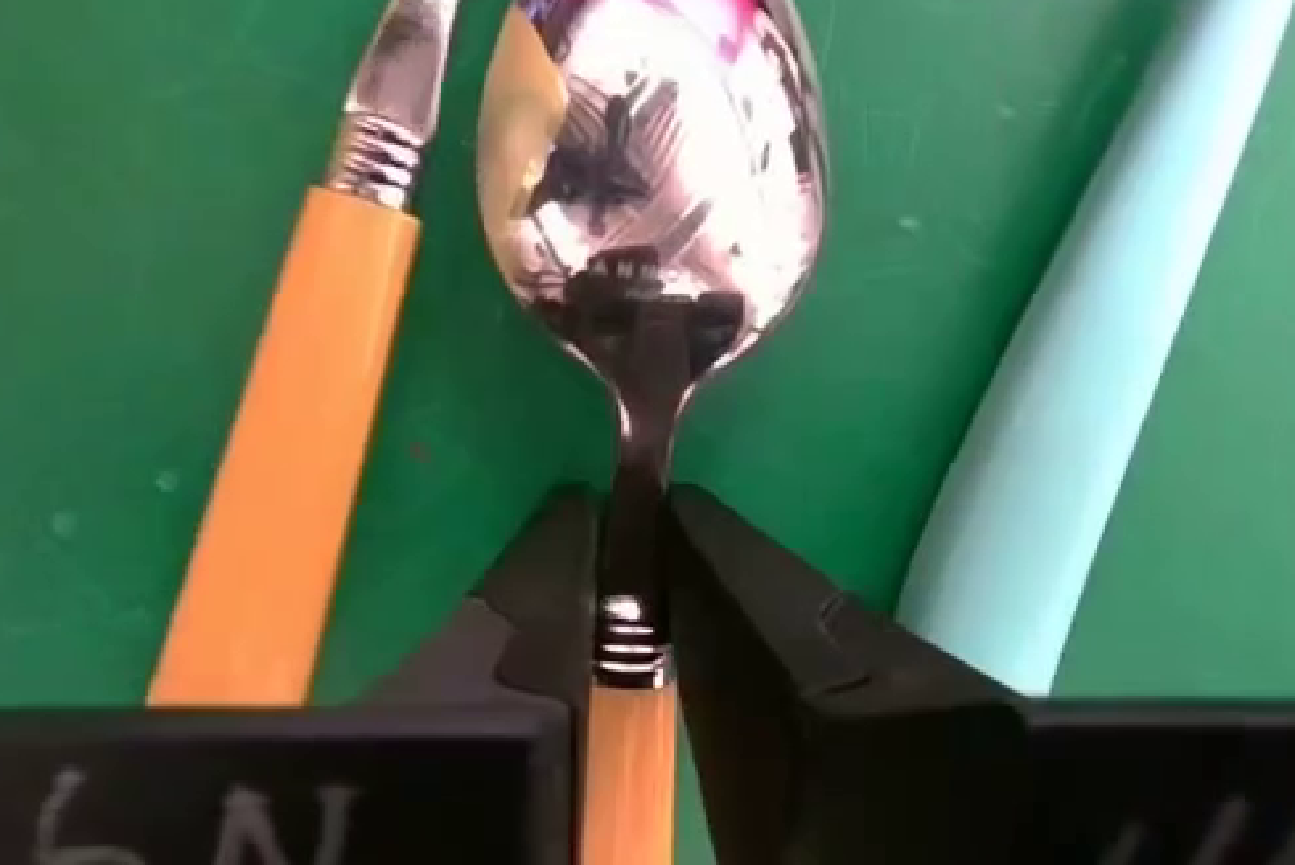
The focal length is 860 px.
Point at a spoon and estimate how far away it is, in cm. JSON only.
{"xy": [654, 138], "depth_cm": 8.5}
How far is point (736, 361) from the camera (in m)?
0.090
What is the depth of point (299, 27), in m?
0.092
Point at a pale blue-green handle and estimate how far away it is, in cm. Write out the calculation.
Location: (1000, 570)
Edge pixels: (1048, 271), (1180, 319)
Span in pixels = √((1180 − 1048)² + (319 − 271)²) = 140 px
Real span ≈ 1.4 cm
Distance = focal length × real span ÷ span in pixels = 860 × 1.4 ÷ 140 = 8.6 cm
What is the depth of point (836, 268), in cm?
10.0
